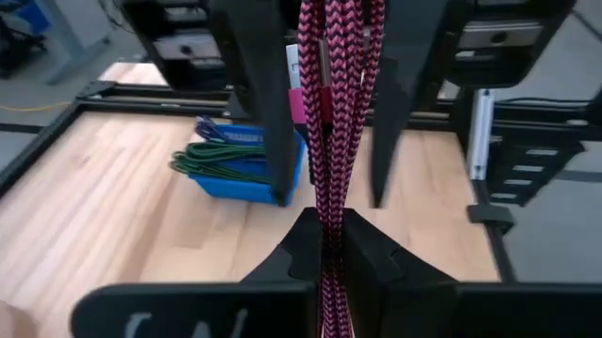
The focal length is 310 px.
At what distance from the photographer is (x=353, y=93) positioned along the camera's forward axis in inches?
3.24

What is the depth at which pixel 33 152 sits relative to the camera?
0.519 m

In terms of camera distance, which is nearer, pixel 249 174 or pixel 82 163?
pixel 249 174

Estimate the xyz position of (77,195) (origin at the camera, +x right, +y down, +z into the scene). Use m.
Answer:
(-0.353, 0.038, 0.471)

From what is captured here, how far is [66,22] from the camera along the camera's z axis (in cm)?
229.9

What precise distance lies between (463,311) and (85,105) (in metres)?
0.743

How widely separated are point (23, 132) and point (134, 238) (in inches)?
84.79

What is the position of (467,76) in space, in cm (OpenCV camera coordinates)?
(8.4, -4.9, 15.5)

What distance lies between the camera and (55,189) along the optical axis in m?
0.480

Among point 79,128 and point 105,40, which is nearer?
point 79,128

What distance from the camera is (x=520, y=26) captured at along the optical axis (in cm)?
12.4

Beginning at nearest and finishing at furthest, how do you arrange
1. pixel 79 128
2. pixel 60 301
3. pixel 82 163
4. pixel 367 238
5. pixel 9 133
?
pixel 367 238
pixel 60 301
pixel 82 163
pixel 79 128
pixel 9 133

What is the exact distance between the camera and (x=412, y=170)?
492 millimetres

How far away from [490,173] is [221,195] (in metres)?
0.498

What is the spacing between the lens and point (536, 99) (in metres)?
0.583

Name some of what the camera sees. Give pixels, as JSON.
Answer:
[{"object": "cable", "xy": [331, 141]}]

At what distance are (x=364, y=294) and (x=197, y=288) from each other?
0.047 meters

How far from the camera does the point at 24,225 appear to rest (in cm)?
43.7
